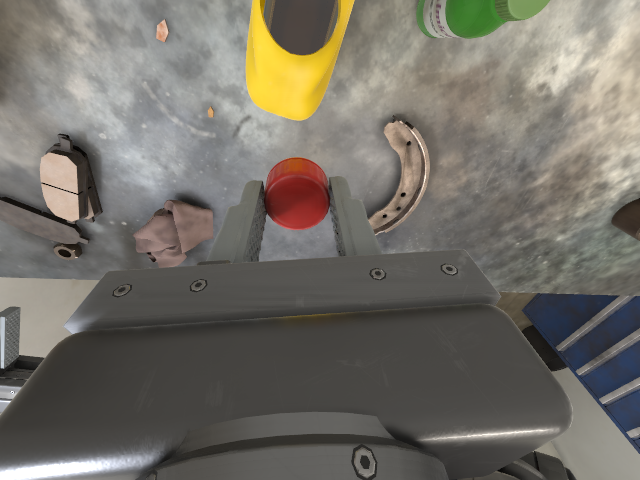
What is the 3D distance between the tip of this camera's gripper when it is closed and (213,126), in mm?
238

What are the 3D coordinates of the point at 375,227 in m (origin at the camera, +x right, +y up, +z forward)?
(0.091, 0.021, 0.423)

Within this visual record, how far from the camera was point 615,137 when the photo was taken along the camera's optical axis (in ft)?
1.219

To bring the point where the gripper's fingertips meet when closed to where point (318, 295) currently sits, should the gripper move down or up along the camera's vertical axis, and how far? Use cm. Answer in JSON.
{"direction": "down", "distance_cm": 4.4}

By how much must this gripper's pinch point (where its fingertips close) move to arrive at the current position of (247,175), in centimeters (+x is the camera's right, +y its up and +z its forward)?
(-9.1, 6.4, 21.1)

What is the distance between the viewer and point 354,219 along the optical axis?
117mm

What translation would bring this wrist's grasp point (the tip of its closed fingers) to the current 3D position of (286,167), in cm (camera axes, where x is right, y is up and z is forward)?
(-0.5, 1.1, -1.6)

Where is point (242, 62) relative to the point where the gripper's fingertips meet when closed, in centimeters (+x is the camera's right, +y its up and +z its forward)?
(-7.3, 17.1, 12.9)

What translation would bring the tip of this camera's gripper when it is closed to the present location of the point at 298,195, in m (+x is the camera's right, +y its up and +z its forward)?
(0.002, -0.004, -0.016)

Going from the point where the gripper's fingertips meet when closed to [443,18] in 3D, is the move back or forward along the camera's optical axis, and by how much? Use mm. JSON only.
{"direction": "forward", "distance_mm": 61}

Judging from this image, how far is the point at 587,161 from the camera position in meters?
0.392

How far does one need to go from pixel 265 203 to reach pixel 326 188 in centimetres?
3.6

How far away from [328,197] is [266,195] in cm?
3.5

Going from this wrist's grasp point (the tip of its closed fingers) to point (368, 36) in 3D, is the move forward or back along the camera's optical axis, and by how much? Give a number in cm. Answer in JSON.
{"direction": "forward", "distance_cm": 12.2}

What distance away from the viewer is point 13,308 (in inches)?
11.96

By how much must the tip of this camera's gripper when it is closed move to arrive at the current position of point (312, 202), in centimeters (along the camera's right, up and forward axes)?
(1.0, -0.8, -1.2)

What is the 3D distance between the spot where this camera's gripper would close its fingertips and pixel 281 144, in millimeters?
216

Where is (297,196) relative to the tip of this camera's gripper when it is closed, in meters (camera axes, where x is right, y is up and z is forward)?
(0.001, -0.005, -0.015)

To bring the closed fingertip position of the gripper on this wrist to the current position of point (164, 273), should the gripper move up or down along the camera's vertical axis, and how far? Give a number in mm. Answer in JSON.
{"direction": "down", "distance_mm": 39}

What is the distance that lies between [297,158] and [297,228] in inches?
1.64
